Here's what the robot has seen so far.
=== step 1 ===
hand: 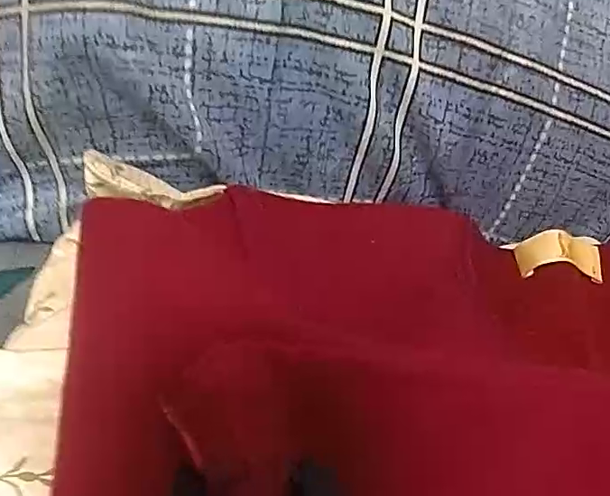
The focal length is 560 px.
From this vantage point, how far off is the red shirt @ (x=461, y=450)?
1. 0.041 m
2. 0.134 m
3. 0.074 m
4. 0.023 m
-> 2.
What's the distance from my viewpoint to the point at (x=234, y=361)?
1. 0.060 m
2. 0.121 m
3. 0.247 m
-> 2.
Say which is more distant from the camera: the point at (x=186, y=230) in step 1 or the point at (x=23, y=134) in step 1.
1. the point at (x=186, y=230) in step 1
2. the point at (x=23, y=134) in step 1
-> 2.
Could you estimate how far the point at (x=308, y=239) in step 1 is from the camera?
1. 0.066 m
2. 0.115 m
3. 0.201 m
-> 3.
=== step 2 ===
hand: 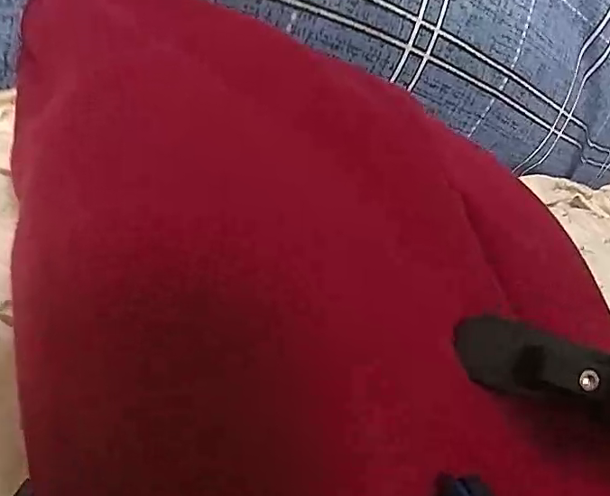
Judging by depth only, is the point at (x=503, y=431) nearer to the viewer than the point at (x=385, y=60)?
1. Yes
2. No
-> 1.
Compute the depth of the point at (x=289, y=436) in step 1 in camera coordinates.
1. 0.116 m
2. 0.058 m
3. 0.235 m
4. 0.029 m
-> 1.
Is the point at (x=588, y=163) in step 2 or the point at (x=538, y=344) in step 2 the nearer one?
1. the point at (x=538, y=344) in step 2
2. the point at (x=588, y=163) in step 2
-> 1.
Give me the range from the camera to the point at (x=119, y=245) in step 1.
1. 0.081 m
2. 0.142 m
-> 2.
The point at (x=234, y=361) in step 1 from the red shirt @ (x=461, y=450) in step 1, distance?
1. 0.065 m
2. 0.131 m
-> 1.
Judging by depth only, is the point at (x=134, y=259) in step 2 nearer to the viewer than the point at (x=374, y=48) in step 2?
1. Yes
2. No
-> 1.
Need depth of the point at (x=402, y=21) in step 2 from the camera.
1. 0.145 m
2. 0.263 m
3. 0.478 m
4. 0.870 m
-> 2.
